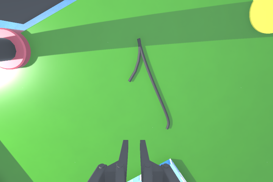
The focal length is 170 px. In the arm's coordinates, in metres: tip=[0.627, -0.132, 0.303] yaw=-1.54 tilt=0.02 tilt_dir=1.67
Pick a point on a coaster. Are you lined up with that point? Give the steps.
Coaster: at (271, 14)
Where the gripper would land: (136, 88)
Error right in the picture ~ 0.293 m
Error up in the picture ~ 0.169 m
Picture right, in the arm's axes = (cos(yaw), sin(yaw)) = (cos(-1.54), sin(-1.54)) = (0.031, -1.000)
Picture up, in the arm's axes = (-sin(yaw), cos(yaw)) = (1.000, 0.031)
Move = error right * picture right + error up * picture up = 0.293 * (0.031, -1.000) + 0.169 * (1.000, 0.031) = (0.178, -0.288) m
Goal = tip + move = (0.627, -0.132) + (0.178, -0.288) = (0.805, -0.420) m
Distance to move = sqrt(0.178**2 + (-0.288)**2) = 0.339 m
Lined up (within 0.02 m)? 0.339 >= 0.02, so no
